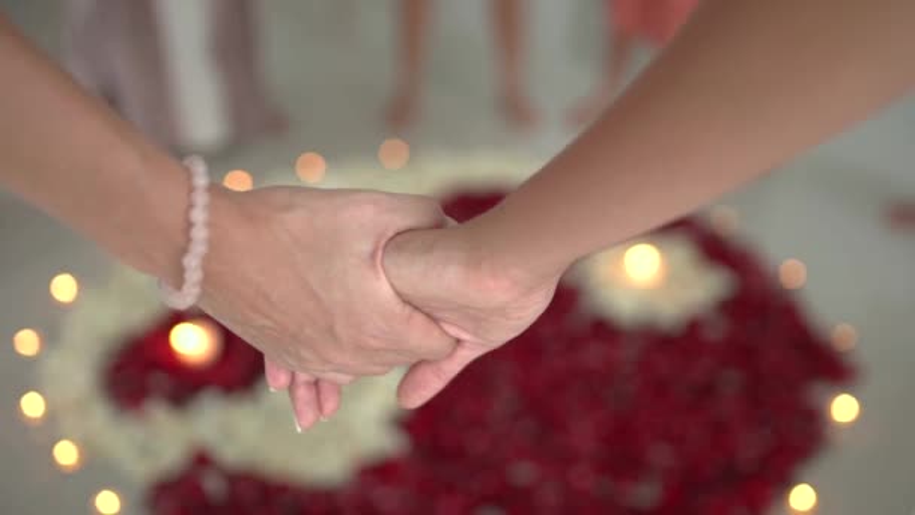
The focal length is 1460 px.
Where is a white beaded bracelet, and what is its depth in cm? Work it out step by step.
Location: (194, 240)
Edges: (182, 309), (202, 160)
Span in pixels = √((202 - 182)² + (309 - 160)²) = 150 px
Physical span ≈ 6.2 cm
Depth = focal length × physical span / span in pixels = 1460 × 6.2 / 150 = 60.3 cm
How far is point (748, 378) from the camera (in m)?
0.85
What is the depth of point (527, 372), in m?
0.85
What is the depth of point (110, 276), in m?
0.89
